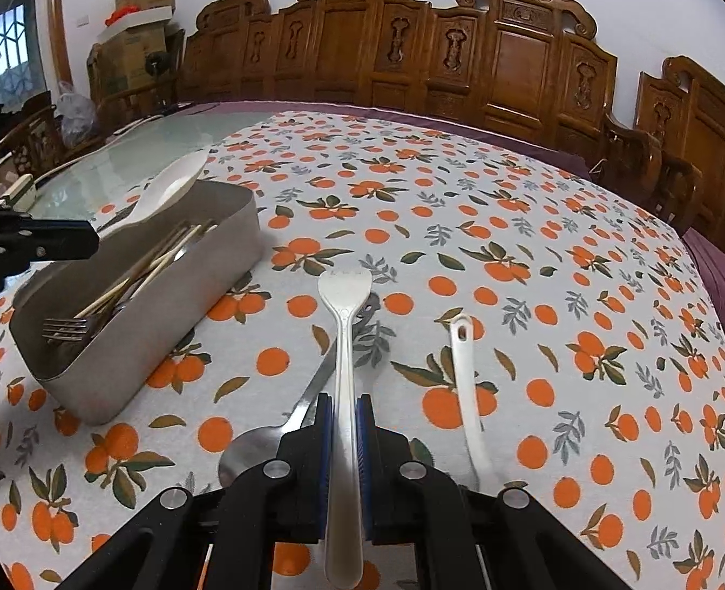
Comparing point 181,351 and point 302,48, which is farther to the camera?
point 302,48

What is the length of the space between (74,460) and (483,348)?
28.0 cm

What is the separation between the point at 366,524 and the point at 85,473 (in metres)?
0.184

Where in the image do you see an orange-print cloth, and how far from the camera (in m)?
(561, 294), 0.252 m

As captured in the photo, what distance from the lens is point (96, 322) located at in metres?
0.201

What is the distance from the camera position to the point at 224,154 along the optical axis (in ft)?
1.517

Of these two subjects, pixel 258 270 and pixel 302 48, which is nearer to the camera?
pixel 258 270

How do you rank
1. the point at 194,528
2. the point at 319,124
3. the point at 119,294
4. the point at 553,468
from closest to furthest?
the point at 194,528
the point at 553,468
the point at 119,294
the point at 319,124

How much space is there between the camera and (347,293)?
0.502 feet

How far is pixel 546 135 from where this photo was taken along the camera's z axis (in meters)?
0.940

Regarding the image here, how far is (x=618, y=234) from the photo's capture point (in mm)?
350

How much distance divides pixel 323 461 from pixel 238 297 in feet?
0.585

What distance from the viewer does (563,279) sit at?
267mm

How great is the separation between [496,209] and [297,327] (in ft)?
0.871

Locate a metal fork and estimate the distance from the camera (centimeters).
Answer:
(68, 329), 18.8 centimeters

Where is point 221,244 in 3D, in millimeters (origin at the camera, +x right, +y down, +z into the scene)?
(-97, -36, 214)

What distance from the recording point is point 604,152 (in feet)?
2.656

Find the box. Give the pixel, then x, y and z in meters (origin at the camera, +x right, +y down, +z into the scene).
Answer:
(216, 262), at (-0.101, -0.024, 0.215)

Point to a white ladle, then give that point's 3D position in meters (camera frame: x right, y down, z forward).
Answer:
(467, 386), at (0.062, 0.053, 0.184)

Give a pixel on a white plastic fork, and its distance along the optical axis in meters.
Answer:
(346, 310), 0.147 meters

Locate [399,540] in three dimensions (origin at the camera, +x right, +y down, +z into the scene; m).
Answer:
(0.010, 0.058, 0.063)

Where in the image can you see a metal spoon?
[259,454]

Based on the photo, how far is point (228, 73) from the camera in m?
1.346
